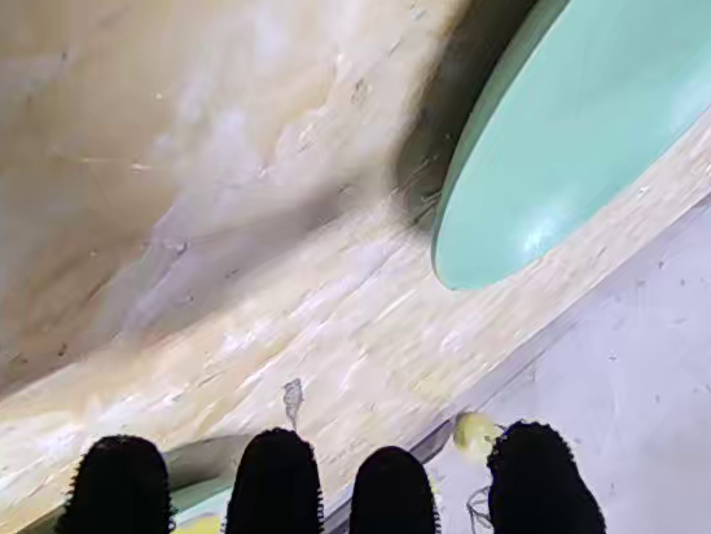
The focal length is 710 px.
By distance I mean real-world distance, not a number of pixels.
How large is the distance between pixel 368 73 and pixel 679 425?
552 millimetres

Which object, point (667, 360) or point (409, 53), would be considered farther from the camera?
point (667, 360)

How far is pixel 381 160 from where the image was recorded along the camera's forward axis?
0.18 metres

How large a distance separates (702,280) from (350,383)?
0.49 meters

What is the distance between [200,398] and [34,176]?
0.12 meters

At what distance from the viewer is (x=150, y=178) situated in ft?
0.44

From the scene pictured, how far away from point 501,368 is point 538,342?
53 millimetres

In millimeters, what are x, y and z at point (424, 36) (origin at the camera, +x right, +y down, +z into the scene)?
(15, -49, 155)

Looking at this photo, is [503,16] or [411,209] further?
[411,209]

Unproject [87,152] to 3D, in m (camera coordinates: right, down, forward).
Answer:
(-0.042, -0.018, 0.119)

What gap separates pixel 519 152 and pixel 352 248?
0.194ft

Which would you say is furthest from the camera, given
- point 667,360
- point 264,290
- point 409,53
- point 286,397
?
point 667,360

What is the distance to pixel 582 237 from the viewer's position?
0.43 meters

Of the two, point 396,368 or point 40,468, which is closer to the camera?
point 40,468

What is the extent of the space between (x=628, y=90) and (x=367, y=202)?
0.11m

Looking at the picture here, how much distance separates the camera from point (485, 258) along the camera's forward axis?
247 mm

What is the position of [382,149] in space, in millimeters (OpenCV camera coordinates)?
(7, -29, 180)

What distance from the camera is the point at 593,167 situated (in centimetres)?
26.9

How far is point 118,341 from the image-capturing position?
16.6cm

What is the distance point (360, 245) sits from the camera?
216 mm

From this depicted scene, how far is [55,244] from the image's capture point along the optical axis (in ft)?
0.43

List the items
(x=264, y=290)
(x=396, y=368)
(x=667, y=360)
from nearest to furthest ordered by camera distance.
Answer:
1. (x=264, y=290)
2. (x=396, y=368)
3. (x=667, y=360)

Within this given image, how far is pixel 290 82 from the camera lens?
13.8 centimetres
